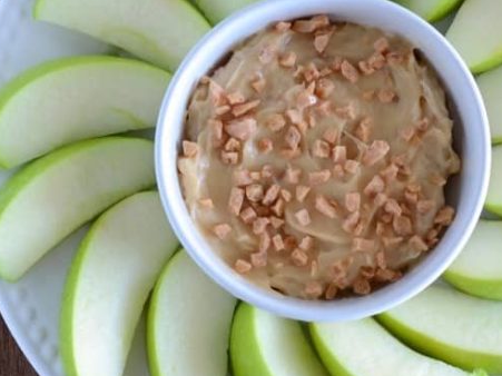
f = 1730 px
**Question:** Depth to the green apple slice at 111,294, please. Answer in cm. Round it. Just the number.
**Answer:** 53

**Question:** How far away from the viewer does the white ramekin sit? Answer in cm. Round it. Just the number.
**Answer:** 51

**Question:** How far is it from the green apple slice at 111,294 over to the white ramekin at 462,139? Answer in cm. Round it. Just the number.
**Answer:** 12

